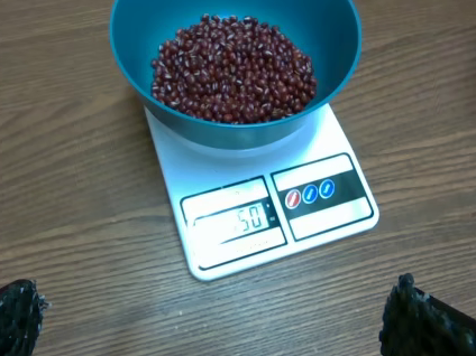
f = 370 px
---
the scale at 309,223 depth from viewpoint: 28.0 cm.
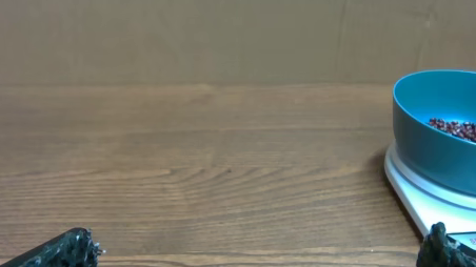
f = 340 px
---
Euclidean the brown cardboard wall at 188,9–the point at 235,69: 12.7 cm.
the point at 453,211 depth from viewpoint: 29.6 cm.
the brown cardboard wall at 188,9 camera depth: 55.6 cm.
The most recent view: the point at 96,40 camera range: 58.8 cm.
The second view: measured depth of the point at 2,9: 56.7 cm.
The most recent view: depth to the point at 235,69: 60.8 cm.
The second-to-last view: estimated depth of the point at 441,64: 37.8 cm.
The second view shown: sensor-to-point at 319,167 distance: 39.8 cm.
